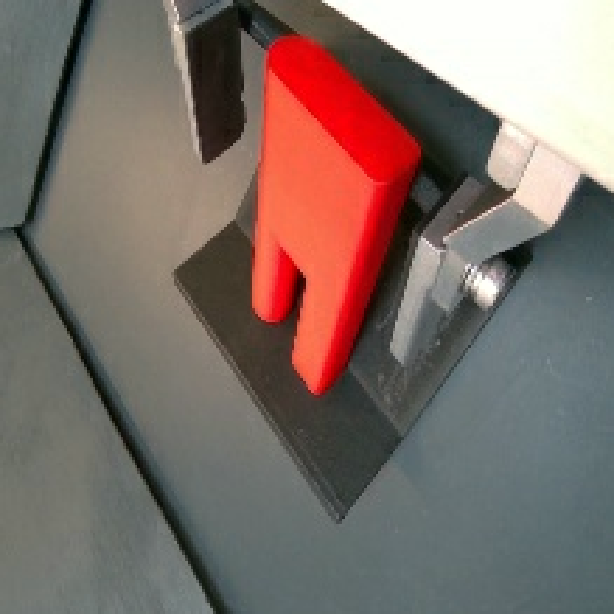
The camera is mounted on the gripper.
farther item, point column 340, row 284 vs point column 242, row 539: point column 242, row 539
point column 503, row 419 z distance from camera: 18 cm
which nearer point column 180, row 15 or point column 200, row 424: point column 180, row 15
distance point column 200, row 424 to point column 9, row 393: 15 cm
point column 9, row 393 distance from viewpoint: 30 cm
